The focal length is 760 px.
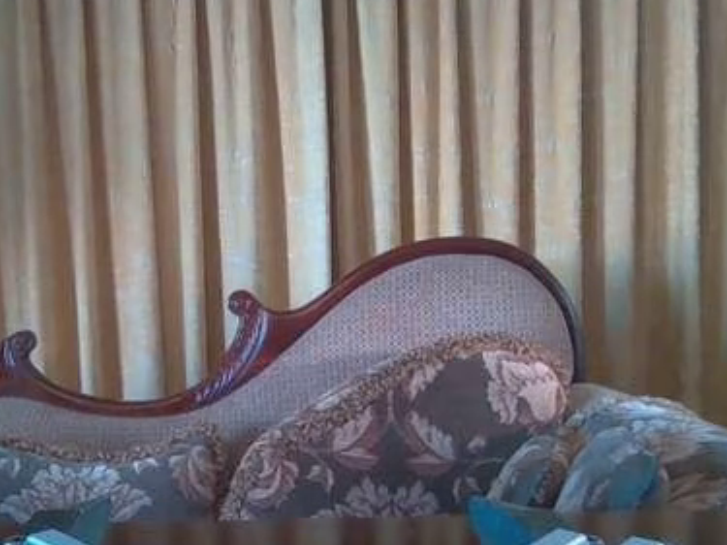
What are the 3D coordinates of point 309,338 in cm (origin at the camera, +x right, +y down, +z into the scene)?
(-13.5, 16.1, 184.7)

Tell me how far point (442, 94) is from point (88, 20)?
1124mm

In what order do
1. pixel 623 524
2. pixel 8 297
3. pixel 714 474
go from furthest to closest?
pixel 8 297, pixel 714 474, pixel 623 524

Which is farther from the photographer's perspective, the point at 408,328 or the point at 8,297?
the point at 8,297

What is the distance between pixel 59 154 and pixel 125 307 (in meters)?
0.524

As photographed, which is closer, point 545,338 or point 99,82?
point 545,338

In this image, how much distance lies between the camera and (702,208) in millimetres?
2533

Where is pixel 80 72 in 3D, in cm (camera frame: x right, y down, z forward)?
(-88.2, -62.5, 232.2)

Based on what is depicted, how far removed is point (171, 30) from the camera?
2.347m

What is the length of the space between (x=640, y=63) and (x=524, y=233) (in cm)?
61.8

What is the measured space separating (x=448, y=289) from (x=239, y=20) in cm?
112.9

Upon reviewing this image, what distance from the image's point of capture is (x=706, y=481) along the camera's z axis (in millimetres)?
1129

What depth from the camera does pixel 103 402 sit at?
71.42 inches

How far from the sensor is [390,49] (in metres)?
2.431

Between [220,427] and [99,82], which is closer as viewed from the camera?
[220,427]

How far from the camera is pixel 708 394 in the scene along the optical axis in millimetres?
2527

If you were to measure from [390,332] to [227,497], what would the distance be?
53.6cm

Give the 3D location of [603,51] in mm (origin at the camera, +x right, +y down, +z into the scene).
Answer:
(719, -668, 2496)

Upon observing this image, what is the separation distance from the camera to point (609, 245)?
250.2 cm

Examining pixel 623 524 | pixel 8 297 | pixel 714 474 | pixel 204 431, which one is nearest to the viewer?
pixel 623 524

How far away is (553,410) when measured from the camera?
5.259 feet

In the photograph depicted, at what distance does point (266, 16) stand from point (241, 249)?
2.341ft

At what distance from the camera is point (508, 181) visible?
8.146ft
